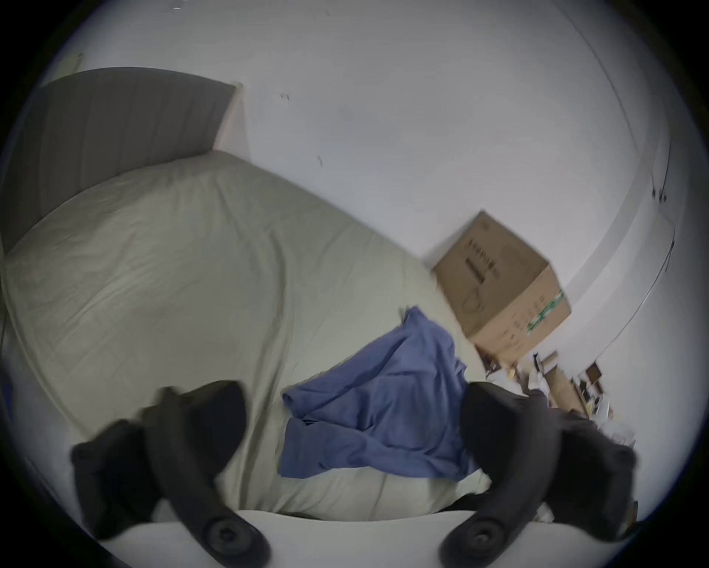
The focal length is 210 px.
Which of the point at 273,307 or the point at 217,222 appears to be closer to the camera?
the point at 273,307

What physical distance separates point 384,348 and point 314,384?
8.34 inches

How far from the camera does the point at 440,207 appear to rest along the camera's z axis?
1.09m

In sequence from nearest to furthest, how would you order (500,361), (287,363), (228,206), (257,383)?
(257,383)
(287,363)
(228,206)
(500,361)

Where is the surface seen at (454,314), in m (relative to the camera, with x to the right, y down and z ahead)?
(0.494, 0.148, 0.964)

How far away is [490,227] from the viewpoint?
979 millimetres

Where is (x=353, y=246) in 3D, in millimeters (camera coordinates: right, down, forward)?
(-7, -151, 820)

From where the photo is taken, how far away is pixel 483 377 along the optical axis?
2.283 ft

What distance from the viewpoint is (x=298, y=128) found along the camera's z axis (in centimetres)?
84.2

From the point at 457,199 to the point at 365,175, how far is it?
0.55 metres

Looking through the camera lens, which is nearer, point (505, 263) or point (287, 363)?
point (287, 363)

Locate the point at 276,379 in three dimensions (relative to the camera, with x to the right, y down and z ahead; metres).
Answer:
(-0.124, 0.150, 0.297)

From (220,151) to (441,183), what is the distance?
4.070 feet

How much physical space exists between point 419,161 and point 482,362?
3.363 ft

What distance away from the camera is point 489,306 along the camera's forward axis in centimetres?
80.5

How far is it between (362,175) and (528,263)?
2.968 feet

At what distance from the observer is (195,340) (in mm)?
257

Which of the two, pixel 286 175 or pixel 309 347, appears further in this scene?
pixel 286 175

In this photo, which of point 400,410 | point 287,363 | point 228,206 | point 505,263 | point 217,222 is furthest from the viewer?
point 505,263

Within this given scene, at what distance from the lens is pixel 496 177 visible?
94.7cm

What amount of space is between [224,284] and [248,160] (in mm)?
953

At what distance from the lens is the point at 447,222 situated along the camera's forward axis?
1144 millimetres

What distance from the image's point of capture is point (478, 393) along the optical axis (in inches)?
2.98
